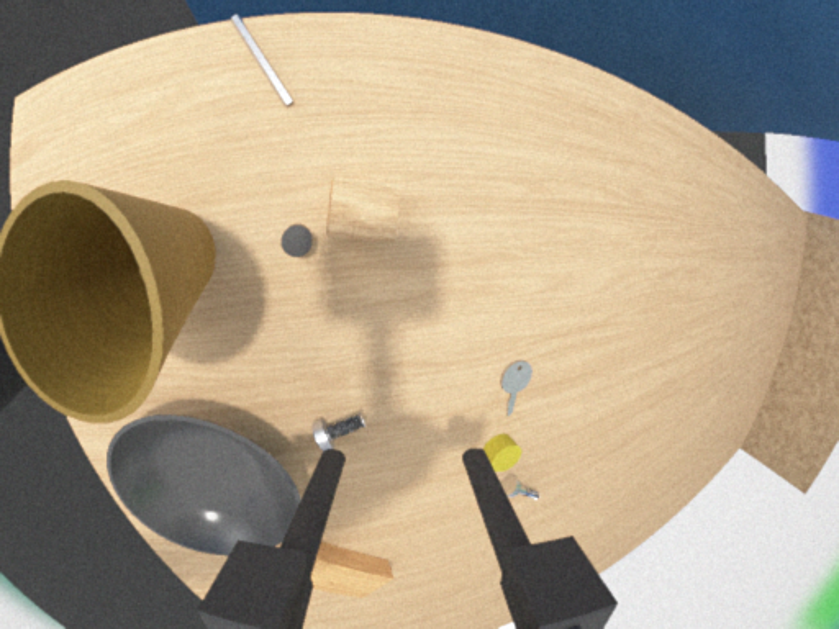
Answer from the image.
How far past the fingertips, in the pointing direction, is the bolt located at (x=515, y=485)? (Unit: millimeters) The bolt located at (x=515, y=485): 79 millimeters.
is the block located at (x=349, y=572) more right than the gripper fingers no
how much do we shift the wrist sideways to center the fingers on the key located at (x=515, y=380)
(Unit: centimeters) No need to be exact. Approximately 8 centimeters right.
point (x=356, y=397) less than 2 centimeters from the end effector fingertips no
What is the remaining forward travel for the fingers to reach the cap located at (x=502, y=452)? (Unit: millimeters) Around 60 millimeters forward.
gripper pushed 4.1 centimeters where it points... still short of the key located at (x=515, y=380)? yes
